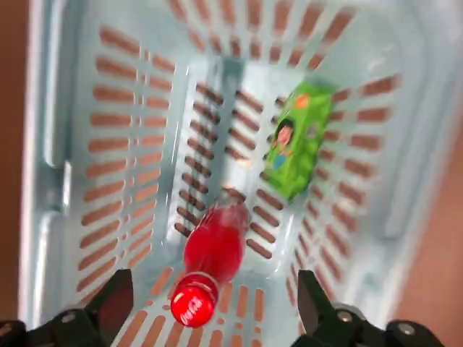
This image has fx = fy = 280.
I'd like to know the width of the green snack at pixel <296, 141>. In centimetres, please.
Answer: 5.0
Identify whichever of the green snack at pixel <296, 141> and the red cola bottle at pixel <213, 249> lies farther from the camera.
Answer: green snack
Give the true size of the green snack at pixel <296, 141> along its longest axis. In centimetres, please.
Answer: 12.0
